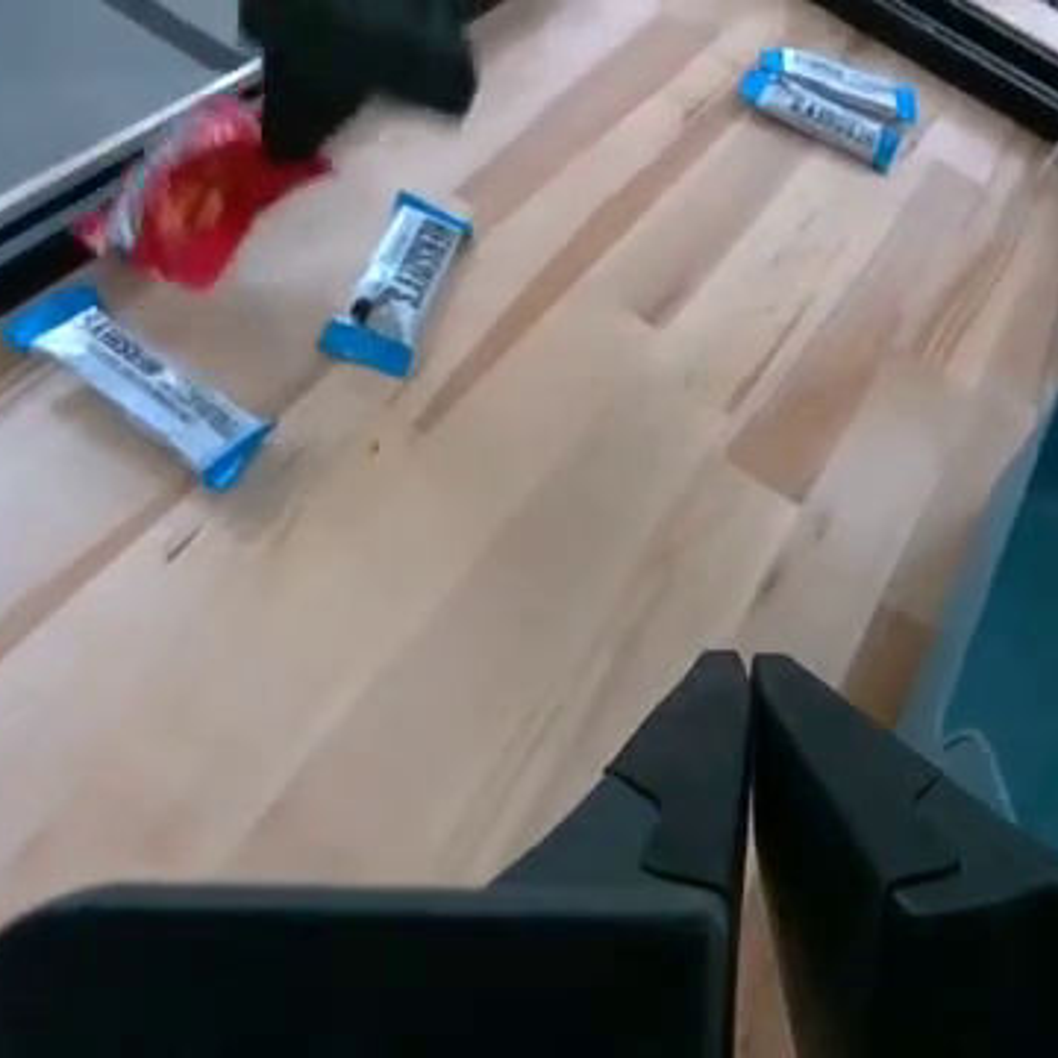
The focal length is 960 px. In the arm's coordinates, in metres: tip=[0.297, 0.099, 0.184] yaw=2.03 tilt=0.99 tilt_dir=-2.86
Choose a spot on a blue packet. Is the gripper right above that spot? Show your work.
Blue packet: pixel (63, 327)
Going straight down, the gripper lands at: (522, 1002)
Gap right in the image ≈ -0.175 m
Gap up in the image ≈ 0.190 m
Image right, in the arm's axes = (cos(yaw), sin(yaw)) = (cos(2.03), sin(2.03)) = (-0.443, 0.896)
Image up, in the arm's axes = (-sin(yaw), cos(yaw)) = (-0.896, -0.443)
Move = gap right × image right + gap up × image up = -0.175 × (-0.443, 0.896) + 0.190 × (-0.896, -0.443) = (-0.093, -0.241) m
Target = tip + move = (0.297, 0.099) + (-0.093, -0.241) = (0.204, -0.142) m
Distance to move = √((-0.093)² + (-0.241)²) = 0.258 m
Lined up (within 0.02 m)? 0.258 ≥ 0.02, so no
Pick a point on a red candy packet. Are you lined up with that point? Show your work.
Red candy packet: pixel (207, 180)
Going straight down, the gripper lands at: (522, 1002)
Gap right in the image ≈ -0.142 m
Gap up in the image ≈ 0.249 m
Image right, in the arm's axes = (cos(yaw), sin(yaw)) = (cos(2.03), sin(2.03)) = (-0.443, 0.896)
Image up, in the arm's axes = (-sin(yaw), cos(yaw)) = (-0.896, -0.443)
Move = gap right × image right + gap up × image up = -0.142 × (-0.443, 0.896) + 0.249 × (-0.896, -0.443) = (-0.160, -0.238) m
Target = tip + move = (0.297, 0.099) + (-0.160, -0.238) = (0.137, -0.139) m
Distance to move = √((-0.160)² + (-0.238)²) = 0.287 m
Lined up (within 0.02 m)? 0.287 ≥ 0.02, so no
